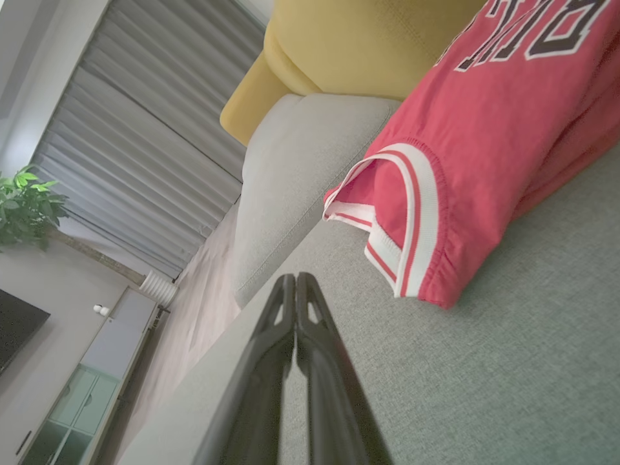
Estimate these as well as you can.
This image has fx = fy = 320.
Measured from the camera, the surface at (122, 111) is 3.387 m away.
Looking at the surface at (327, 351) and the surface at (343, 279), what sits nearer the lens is the surface at (327, 351).
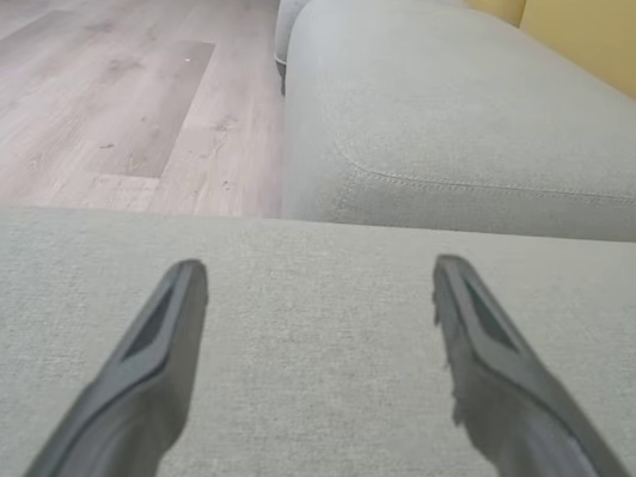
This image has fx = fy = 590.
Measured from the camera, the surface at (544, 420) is 0.071 m away.
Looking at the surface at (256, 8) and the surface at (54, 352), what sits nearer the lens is the surface at (54, 352).
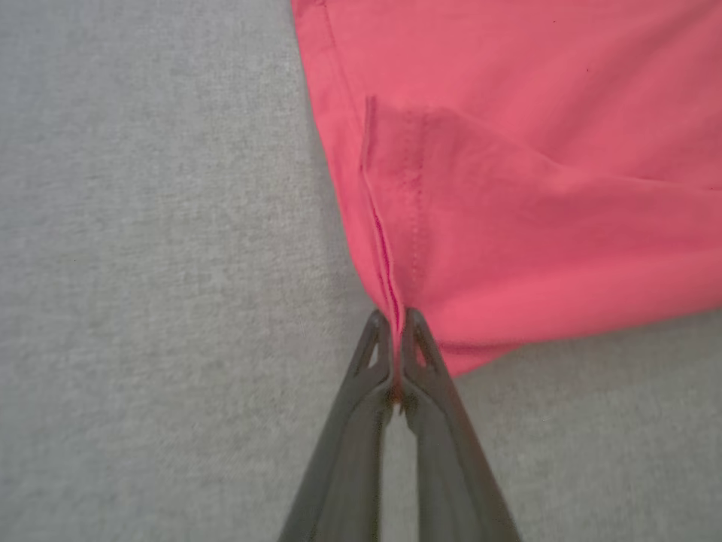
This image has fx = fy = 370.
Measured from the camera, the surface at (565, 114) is 0.157 m away.
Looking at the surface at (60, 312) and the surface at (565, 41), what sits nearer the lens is the surface at (60, 312).
